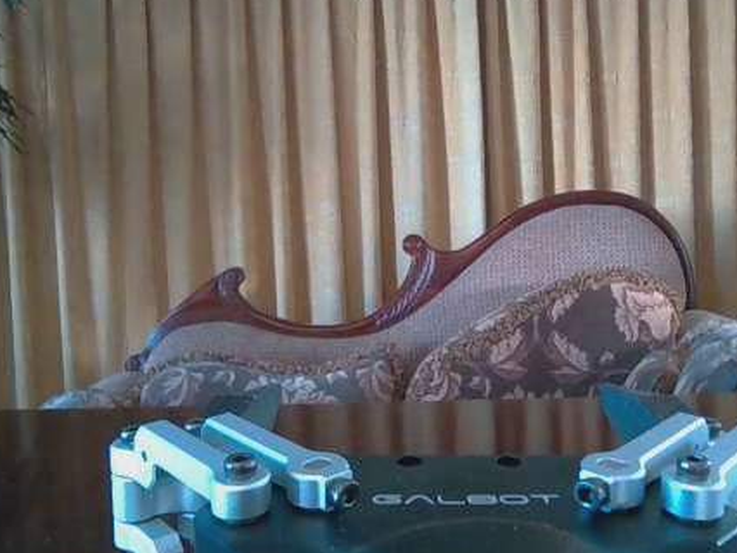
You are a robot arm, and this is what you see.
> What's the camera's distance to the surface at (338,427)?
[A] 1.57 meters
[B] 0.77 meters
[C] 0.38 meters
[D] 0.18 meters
[B] 0.77 meters
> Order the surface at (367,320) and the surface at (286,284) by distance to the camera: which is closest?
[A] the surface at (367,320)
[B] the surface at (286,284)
[A] the surface at (367,320)
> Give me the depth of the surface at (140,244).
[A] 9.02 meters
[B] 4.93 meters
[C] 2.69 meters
[C] 2.69 meters
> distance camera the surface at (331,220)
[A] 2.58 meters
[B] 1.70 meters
[A] 2.58 meters
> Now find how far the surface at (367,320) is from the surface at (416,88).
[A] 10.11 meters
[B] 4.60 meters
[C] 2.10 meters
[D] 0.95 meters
[D] 0.95 meters
